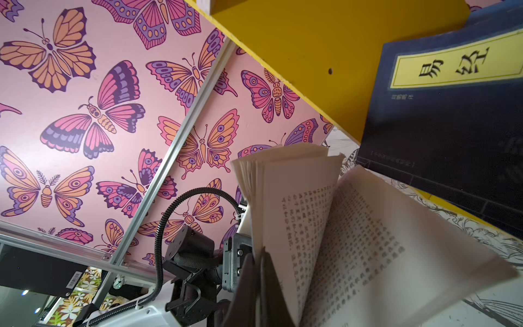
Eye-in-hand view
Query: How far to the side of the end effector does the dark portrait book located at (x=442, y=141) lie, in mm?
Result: Right: 161mm
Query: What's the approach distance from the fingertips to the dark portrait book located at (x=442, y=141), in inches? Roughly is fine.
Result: 3in
